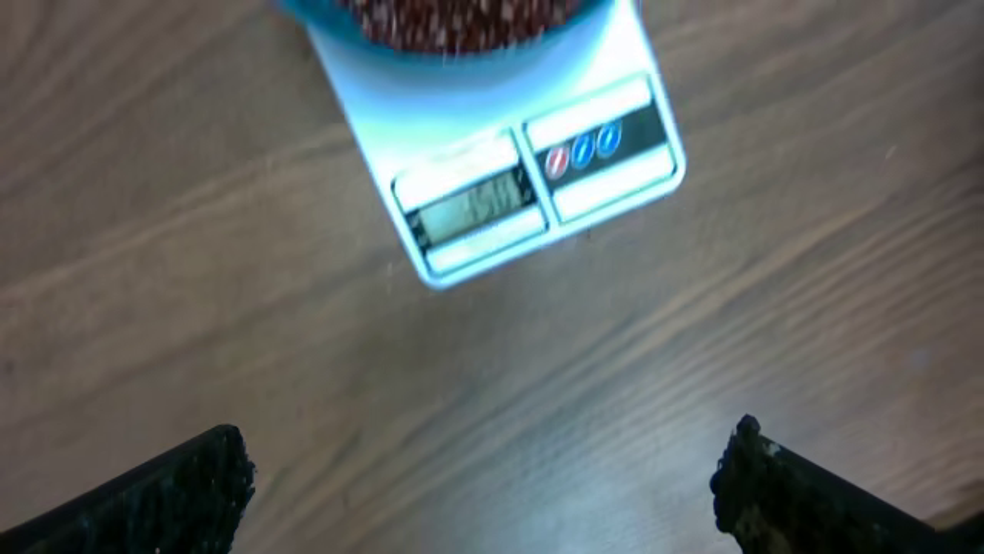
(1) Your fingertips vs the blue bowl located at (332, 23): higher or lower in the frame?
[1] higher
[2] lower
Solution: 2
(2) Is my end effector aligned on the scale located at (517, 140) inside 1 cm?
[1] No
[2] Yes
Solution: 1
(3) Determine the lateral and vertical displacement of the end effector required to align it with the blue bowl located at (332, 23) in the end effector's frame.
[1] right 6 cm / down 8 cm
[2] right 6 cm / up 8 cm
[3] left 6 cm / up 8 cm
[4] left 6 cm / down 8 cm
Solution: 3
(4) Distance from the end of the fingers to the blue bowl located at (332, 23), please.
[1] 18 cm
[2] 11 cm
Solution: 1
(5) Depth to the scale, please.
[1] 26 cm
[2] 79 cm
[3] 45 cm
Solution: 1
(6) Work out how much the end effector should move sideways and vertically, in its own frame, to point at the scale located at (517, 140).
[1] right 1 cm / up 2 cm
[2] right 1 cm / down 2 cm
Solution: 1
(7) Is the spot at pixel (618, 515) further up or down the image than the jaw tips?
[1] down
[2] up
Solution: 1
